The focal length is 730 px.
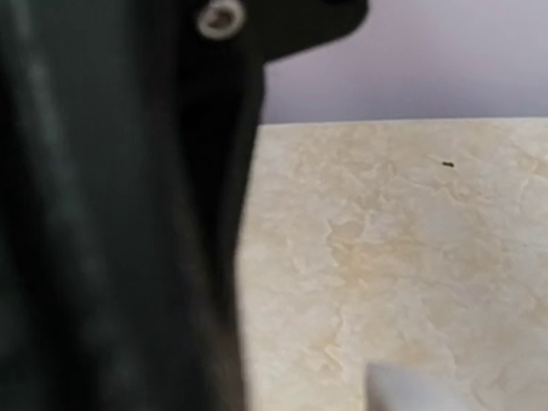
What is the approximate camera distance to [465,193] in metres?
0.58

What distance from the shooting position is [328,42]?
4.81 inches

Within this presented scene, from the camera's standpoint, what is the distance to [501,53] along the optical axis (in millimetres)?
708

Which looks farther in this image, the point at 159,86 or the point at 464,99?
the point at 464,99

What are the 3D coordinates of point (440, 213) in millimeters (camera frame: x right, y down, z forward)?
(131, 6, 564)

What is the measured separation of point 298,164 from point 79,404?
59.0 cm

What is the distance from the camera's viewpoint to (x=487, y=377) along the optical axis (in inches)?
16.37

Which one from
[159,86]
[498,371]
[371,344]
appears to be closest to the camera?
[159,86]

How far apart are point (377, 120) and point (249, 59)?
2.185ft

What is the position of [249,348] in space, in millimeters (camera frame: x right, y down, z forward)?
(-16, 90, 452)

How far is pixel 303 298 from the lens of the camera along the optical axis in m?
0.49

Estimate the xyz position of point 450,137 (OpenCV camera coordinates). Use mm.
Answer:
(163, -64, 666)

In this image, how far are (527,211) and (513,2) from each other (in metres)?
0.24

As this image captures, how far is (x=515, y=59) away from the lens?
2.331ft

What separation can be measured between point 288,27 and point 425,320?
37.4 centimetres

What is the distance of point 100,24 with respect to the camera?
5.4 centimetres

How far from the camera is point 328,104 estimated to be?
2.455 ft

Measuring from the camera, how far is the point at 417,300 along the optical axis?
1.574 feet

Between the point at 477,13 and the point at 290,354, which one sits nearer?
the point at 290,354

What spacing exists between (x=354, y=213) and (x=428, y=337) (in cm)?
14.8

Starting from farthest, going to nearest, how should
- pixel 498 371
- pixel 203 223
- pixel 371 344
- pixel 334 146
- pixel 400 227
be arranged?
pixel 334 146 → pixel 400 227 → pixel 371 344 → pixel 498 371 → pixel 203 223

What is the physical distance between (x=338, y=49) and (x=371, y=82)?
1.95 inches

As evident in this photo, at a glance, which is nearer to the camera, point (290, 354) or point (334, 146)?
point (290, 354)
